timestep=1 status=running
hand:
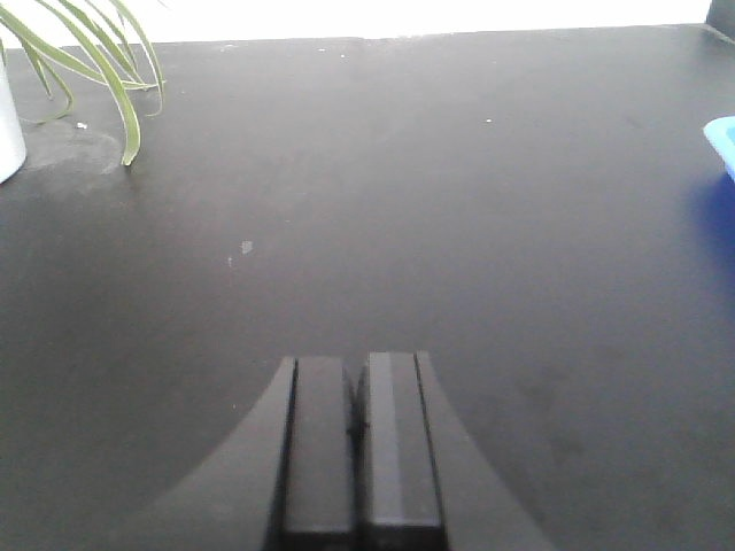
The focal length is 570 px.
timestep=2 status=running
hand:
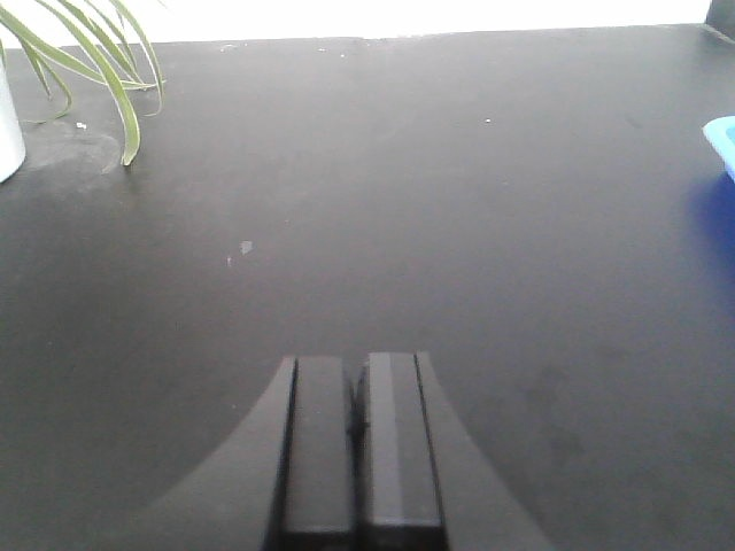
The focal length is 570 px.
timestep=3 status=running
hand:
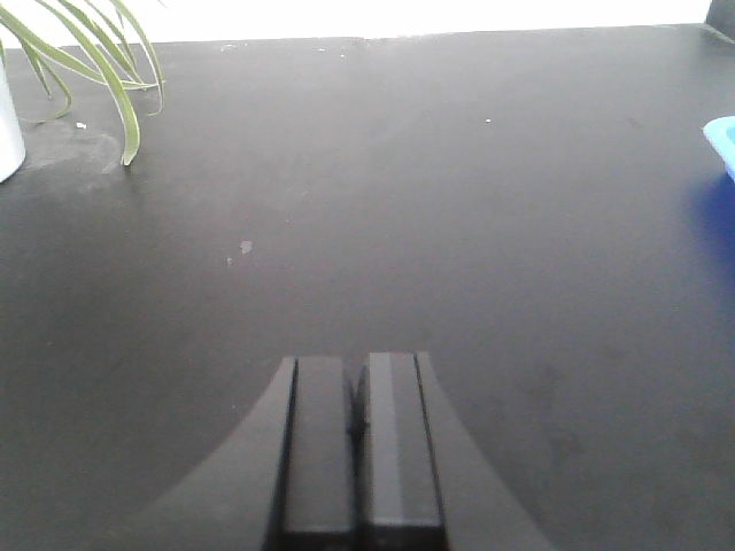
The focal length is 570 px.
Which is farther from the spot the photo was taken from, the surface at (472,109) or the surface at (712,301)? The surface at (472,109)
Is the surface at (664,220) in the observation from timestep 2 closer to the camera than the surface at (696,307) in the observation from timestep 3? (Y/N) N
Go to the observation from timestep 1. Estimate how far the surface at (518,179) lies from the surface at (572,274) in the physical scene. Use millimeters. Around 117 millimeters
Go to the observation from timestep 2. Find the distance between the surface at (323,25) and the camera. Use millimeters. Around 774 millimeters
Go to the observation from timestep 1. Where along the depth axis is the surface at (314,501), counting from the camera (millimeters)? Around 81 millimeters
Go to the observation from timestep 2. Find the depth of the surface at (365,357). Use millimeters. Around 303 millimeters
